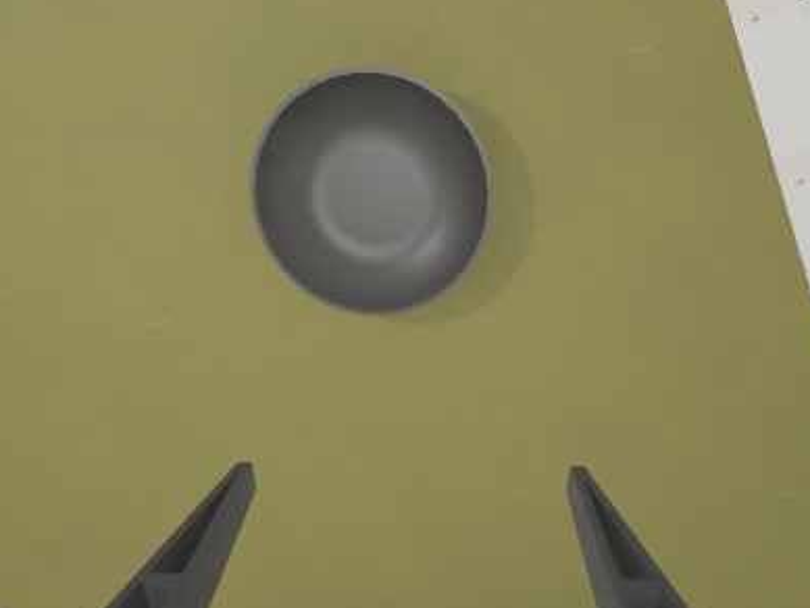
1. Along the approach direction, how far must the gripper still advance to reach the bowl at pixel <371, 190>?
The forward offset of the bowl from the gripper's fingertips along the approach axis is 27.9cm.
2. Along the approach direction, how far must the gripper still advance to reach the spot at pixel <336, 534>?
The forward offset of the spot at pixel <336, 534> from the gripper's fingertips along the approach axis is 27.2cm.
3. Along the approach direction, how far must the gripper still advance to reach the spot at pixel <584, 1>?
The forward offset of the spot at pixel <584, 1> from the gripper's fingertips along the approach axis is 28.7cm.
4. Along the approach direction, how far must the gripper still advance to reach the spot at pixel <286, 373>?
The forward offset of the spot at pixel <286, 373> from the gripper's fingertips along the approach axis is 27.8cm.
5. Distance and direction, both horizontal and vertical, from the gripper's aim to the bowl?
To center the bowl on the tool axis, the gripper moves 3.7cm to the left and 0.3cm up.
